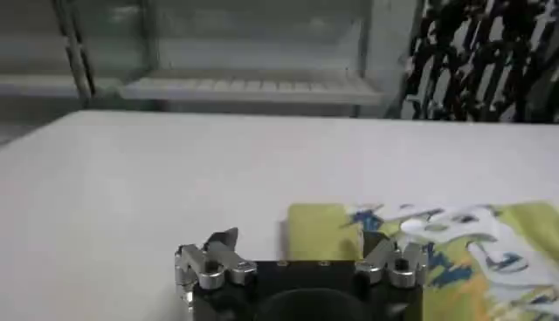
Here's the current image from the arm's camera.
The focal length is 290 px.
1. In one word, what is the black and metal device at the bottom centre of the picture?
Gripper
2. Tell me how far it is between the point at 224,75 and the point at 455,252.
42.6 inches.
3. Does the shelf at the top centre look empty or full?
The shelf looks empty.
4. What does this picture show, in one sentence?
A yellow item with white and blue markings lies on a white tabletop, with pale shelving behind it.
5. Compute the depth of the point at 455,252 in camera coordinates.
9.0 inches.
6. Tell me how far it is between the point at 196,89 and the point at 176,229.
31.5 inches.
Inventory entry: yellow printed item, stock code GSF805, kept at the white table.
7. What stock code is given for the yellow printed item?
The stock code is GSF805.
